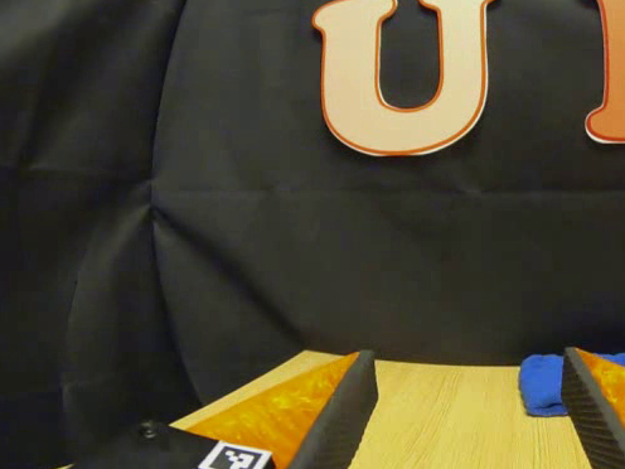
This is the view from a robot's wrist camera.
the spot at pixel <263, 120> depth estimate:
68.8 centimeters
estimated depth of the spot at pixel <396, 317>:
64.3 centimeters
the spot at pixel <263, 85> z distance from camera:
68.1 centimeters
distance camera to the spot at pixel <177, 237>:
74.7 centimeters
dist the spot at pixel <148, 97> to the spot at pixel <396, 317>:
63.6 centimeters
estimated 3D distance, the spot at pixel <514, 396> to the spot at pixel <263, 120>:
64.2 centimeters
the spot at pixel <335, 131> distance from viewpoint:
63.0 centimeters
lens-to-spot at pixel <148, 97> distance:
69.6 centimeters
